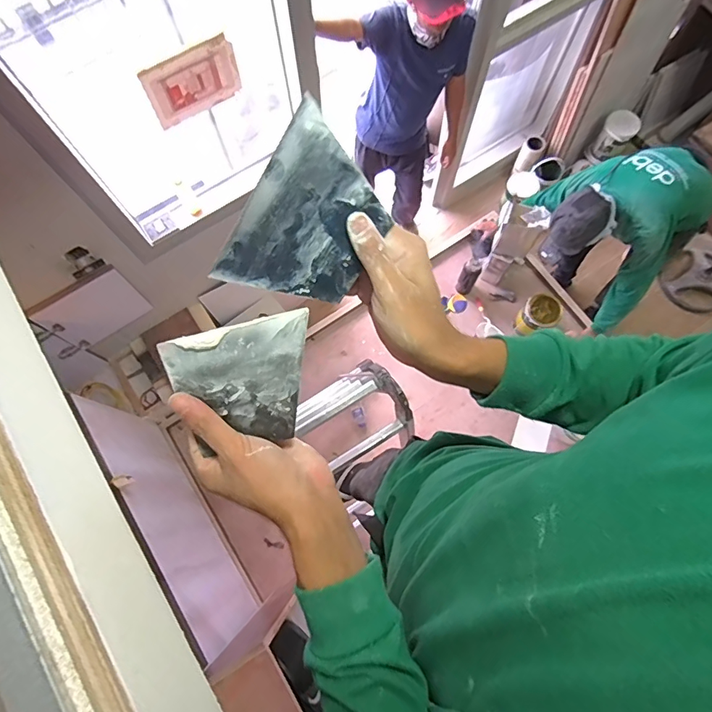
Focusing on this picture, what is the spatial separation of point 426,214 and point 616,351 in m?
2.345

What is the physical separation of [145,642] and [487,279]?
216.2 centimetres

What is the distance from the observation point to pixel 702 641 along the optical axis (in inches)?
6.95

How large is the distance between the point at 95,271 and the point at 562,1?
6.604 ft

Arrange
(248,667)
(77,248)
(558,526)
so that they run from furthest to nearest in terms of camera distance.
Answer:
(77,248), (248,667), (558,526)

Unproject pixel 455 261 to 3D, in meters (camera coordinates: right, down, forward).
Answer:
(0.470, -0.448, 2.242)

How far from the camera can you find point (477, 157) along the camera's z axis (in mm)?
2428

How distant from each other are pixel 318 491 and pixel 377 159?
1.987 m

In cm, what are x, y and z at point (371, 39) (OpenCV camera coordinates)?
(4.8, -103.9, 155.3)

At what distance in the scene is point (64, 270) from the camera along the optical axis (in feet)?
4.610

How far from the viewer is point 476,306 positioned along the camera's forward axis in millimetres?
2189

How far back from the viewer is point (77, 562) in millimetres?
241

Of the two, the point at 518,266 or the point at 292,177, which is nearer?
the point at 292,177

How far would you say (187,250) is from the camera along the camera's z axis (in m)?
1.707

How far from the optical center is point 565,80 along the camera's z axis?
2148 mm

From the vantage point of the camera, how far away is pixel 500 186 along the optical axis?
8.221 ft

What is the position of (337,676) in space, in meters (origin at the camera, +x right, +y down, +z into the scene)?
(-0.013, 0.224, 0.317)

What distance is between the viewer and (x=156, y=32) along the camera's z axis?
1.698m

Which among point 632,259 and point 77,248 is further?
point 632,259

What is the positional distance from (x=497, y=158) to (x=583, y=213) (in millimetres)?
1062

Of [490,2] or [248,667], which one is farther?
[490,2]

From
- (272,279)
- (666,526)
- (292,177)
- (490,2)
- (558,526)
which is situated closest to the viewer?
(666,526)

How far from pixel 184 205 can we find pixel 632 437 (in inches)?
62.67
